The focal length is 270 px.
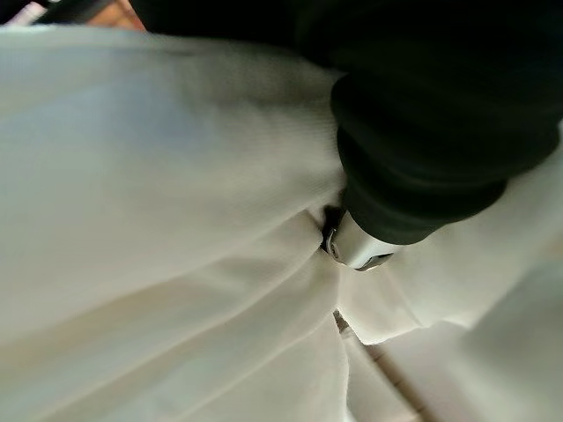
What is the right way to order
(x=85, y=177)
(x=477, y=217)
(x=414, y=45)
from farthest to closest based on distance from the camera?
(x=477, y=217) → (x=85, y=177) → (x=414, y=45)

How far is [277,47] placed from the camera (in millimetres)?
78

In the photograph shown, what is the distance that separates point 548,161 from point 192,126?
0.140 metres

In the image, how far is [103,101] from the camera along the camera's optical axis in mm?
70

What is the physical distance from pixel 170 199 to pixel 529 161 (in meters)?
0.091

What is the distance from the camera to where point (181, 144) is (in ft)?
0.248

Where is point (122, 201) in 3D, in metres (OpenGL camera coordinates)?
(-0.044, 0.003, -0.076)

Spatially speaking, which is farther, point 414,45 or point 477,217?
point 477,217

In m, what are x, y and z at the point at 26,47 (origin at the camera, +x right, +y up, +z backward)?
(-0.056, 0.036, -0.063)

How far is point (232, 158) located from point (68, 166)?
41 mm

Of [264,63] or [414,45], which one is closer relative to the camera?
[414,45]

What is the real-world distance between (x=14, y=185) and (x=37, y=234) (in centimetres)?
1.3

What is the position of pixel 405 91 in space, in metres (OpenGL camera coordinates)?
(0.027, 0.026, -0.061)

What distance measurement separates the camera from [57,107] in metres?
0.068

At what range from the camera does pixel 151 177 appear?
7.7 cm

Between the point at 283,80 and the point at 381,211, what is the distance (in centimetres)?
4.8

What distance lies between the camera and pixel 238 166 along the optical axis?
8.2cm

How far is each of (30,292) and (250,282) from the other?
6.0 centimetres

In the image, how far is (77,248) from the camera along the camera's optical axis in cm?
7.6

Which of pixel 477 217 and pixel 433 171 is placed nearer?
pixel 433 171

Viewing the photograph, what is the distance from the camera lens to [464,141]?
0.201 ft

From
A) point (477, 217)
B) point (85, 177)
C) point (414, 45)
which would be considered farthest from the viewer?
point (477, 217)

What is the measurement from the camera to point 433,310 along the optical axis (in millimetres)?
119
